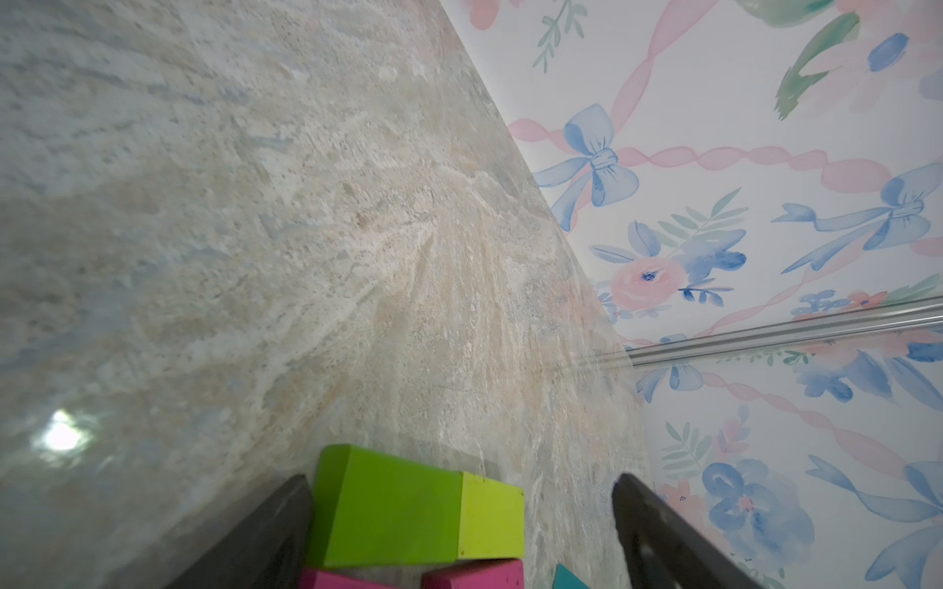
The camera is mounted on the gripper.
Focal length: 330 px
<question>Find the gripper displacement, left-right and up-down in the camera view, that aligns it with the pink block at [476, 569]. Report lengths in centimetres.</question>
<answer>right: 0.5 cm, down: 6.9 cm</answer>
<question>Measure the sideways offset of the green block at [492, 501] from the jaws. Report lengths in centimetres.</question>
<answer>right: 1.3 cm</answer>
<question>how far forward must the claw go to be level with the green block at [492, 501]
Report lengths in centimetres.</question>
<answer>3.5 cm</answer>
<question>how about the green block at [492, 501], up or down from the gripper's centerline in the gripper cam?</question>
<answer>down</answer>
<question>How much distance separates the camera from the pink block at [476, 569]? Report lengths in centimetres.</question>
<answer>13.8 cm</answer>
